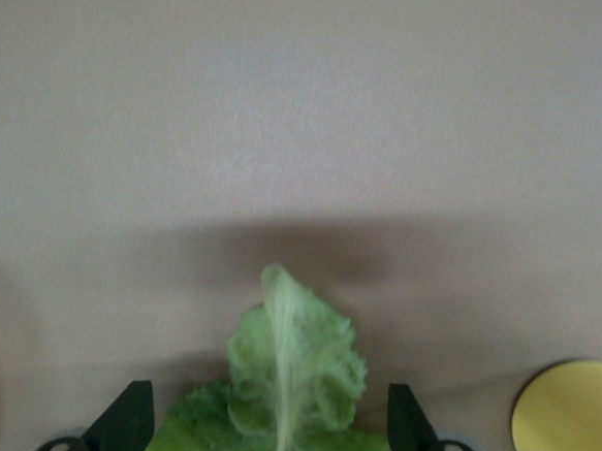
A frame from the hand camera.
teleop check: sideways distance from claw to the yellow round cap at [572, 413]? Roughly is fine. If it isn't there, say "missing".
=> Right by 12 centimeters
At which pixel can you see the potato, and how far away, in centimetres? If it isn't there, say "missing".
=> missing
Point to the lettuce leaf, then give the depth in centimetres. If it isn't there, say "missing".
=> [283, 417], 17 centimeters
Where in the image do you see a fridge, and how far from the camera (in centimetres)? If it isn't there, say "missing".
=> missing
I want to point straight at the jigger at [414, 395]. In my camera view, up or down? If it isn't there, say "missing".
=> missing
